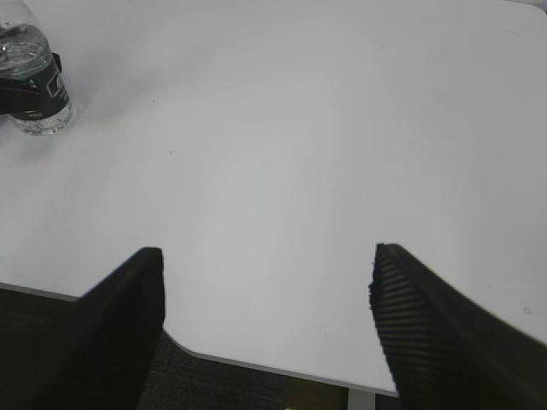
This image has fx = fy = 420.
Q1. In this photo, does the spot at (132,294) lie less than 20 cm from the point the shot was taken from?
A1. Yes

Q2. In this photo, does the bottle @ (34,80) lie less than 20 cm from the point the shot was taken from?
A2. No

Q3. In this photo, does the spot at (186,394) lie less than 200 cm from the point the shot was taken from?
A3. Yes

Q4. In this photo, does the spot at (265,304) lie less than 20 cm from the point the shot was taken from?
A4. No

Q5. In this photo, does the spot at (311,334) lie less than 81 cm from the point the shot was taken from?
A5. Yes

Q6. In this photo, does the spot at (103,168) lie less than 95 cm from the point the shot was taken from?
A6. Yes

